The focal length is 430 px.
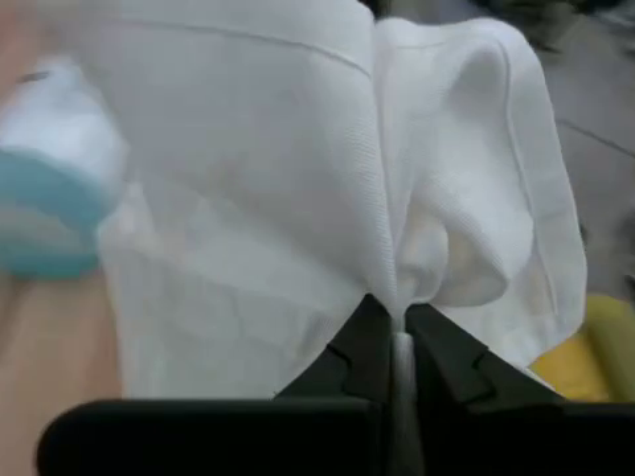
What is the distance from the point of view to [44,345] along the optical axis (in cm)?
27.4

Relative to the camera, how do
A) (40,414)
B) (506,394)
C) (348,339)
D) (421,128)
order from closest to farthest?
(506,394) < (348,339) < (421,128) < (40,414)

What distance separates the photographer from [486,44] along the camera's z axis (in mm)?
111

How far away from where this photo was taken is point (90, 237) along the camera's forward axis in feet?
0.900

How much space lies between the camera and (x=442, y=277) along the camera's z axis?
0.374ft

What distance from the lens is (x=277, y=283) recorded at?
11.9cm

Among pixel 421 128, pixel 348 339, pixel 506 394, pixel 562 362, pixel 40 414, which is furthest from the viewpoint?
pixel 562 362

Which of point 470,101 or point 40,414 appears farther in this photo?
point 40,414

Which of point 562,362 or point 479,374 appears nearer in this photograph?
point 479,374

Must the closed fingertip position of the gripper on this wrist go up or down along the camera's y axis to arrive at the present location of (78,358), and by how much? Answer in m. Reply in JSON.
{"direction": "down", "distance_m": 0.056}

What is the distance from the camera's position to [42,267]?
0.279 meters

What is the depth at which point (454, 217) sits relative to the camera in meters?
0.114

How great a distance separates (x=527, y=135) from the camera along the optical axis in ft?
0.408

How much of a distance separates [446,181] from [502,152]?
2.4cm

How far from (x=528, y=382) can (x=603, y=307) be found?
52.4cm

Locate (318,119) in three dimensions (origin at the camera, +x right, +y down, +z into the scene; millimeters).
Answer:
(0, -31, 112)

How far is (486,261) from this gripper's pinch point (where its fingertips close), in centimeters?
3.1

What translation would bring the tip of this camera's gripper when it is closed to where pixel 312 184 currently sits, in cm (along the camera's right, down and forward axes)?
(-2.1, -3.3, 0.5)

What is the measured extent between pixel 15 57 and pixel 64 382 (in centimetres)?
29.2

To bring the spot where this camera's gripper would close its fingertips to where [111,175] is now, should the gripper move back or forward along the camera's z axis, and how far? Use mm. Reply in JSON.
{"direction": "forward", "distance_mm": 178}

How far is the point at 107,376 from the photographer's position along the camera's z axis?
0.913 feet

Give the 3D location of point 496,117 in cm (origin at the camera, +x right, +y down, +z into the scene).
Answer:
(5.2, -3.5, 12.1)

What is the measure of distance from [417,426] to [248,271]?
2.49 inches

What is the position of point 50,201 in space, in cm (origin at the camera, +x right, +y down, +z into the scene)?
(-14.6, -2.0, 25.0)

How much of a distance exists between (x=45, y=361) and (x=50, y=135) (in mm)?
133

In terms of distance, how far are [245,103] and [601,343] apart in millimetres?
545

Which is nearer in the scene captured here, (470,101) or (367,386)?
(367,386)
